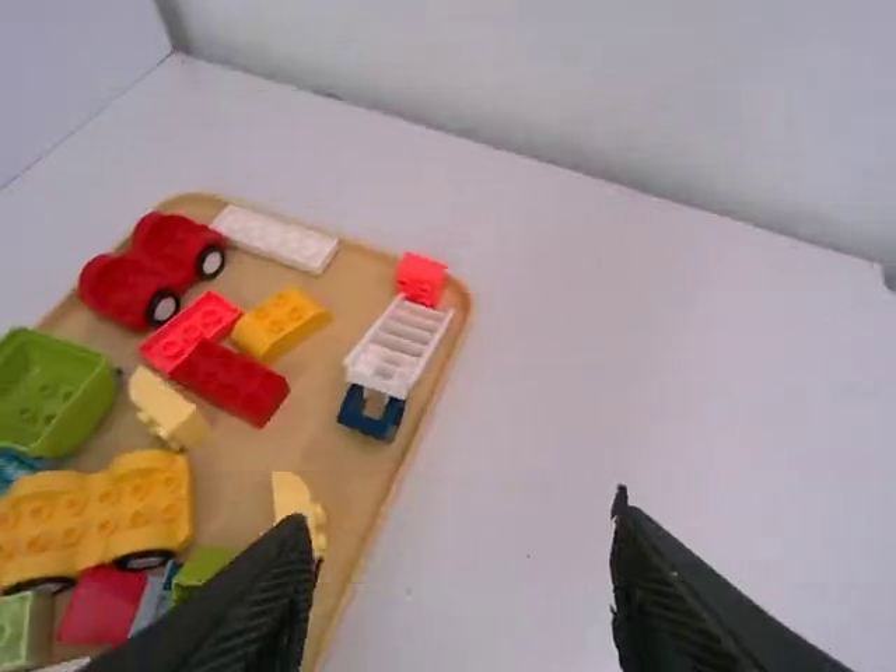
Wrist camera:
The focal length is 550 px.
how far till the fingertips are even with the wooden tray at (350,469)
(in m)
About 0.198 m along the axis.
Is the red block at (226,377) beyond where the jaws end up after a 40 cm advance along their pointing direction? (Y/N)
N
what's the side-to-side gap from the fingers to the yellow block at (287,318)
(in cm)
Just about 11.7 cm to the left.
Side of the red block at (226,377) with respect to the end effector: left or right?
My answer: left.
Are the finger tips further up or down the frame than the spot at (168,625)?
In the frame, the finger tips appear further up.
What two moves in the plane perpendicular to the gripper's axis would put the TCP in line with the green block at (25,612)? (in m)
In the gripper's frame, pointing the fingers straight at the green block at (25,612) calls for a shift of 0.211 m to the left and 0.161 m down.
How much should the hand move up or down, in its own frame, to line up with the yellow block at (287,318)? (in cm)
You'd move 7.7 cm down.
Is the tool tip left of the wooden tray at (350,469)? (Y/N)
N
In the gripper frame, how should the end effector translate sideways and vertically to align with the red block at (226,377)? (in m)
Aligning the claw with the red block at (226,377) in the gripper frame takes 0.147 m to the left and 0.098 m down.
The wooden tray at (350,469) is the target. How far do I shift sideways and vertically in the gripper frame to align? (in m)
It's 0.068 m to the left and 0.147 m down in the gripper's frame.
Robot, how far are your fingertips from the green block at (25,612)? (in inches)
Around 11.3 in to the green block at (25,612).
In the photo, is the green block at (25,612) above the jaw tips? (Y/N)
N.
